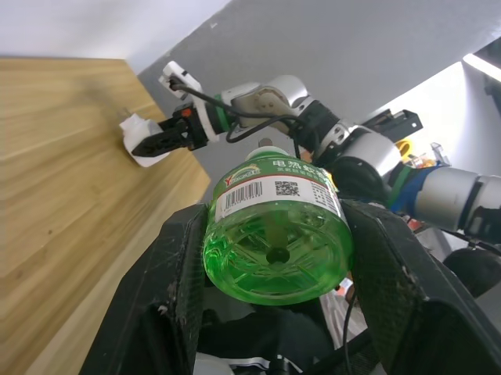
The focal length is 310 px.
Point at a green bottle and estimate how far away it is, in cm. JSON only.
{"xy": [279, 244], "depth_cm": 8.5}
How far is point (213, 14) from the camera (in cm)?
70.5
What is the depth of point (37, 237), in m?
0.299
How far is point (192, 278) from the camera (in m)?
0.073
